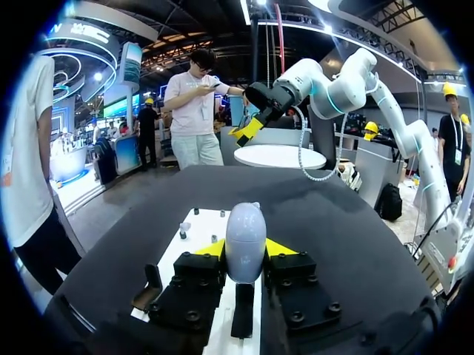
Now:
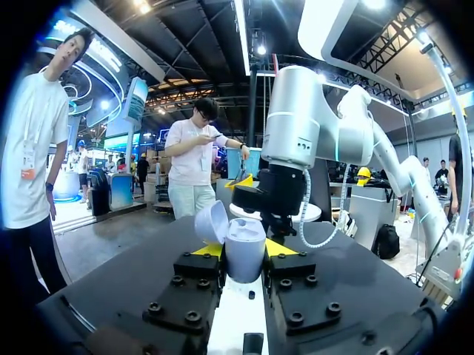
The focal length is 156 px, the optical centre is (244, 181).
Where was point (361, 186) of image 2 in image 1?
[367, 140]
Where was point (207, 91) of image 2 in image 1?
[206, 43]
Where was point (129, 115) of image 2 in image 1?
[125, 79]
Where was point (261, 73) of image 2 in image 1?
[262, 22]
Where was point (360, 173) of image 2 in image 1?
[367, 127]
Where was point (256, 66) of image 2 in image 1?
[257, 15]
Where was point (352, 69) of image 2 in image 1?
[363, 25]
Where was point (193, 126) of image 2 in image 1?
[192, 78]
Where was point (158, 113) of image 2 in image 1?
[156, 71]
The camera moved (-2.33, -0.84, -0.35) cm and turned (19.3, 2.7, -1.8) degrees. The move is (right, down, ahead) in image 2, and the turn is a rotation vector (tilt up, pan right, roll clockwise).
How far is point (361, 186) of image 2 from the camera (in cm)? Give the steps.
Same point in image 1: (367, 140)
Lens distortion: too large to triangulate
Depth: about 163.1 cm
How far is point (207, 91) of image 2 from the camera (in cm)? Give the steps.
Same point in image 1: (206, 43)
Lens distortion: too large to triangulate
Depth: about 491.9 cm
